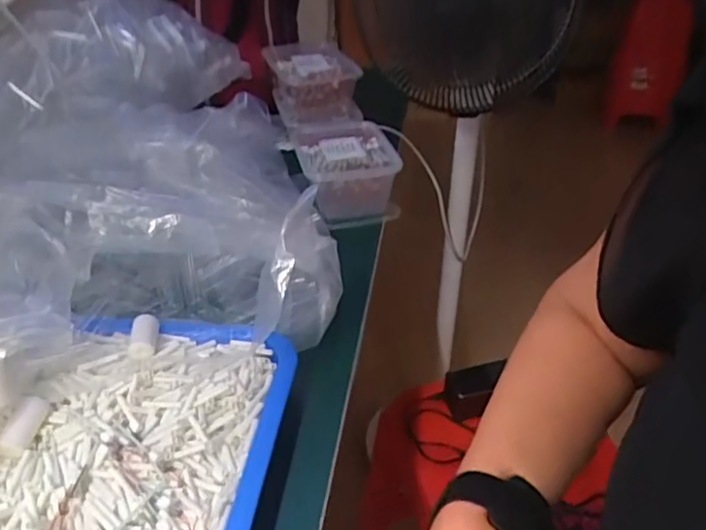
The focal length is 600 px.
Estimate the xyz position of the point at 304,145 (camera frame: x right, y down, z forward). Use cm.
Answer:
(-6.1, -15.0, 75.4)

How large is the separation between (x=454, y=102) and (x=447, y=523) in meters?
0.60

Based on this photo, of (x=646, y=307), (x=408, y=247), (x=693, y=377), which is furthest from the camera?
(x=408, y=247)

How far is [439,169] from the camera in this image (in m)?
1.44

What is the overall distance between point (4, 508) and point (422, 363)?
4.247ft

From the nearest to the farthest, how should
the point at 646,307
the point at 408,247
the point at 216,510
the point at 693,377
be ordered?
the point at 693,377
the point at 646,307
the point at 216,510
the point at 408,247

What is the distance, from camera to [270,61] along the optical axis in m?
0.82

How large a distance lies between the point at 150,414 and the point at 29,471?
3.22 inches

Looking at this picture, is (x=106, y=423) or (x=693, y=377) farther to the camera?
(x=106, y=423)

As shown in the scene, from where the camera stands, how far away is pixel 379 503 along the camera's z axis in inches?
40.92

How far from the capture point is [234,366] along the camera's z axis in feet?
1.55

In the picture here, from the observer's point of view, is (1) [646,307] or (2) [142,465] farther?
(2) [142,465]

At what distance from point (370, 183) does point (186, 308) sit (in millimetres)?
271

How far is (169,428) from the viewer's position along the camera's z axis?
41.9 cm

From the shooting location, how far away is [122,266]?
1.810 feet

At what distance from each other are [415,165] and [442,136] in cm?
12.3

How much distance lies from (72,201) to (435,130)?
102.8 centimetres

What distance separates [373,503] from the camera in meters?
1.03

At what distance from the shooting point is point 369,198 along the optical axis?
2.378ft

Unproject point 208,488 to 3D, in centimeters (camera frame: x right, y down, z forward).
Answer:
(-9.5, 14.7, 39.6)

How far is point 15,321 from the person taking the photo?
410mm

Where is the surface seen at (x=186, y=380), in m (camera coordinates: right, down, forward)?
(-0.126, 0.087, 0.459)

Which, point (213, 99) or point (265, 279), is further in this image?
point (213, 99)
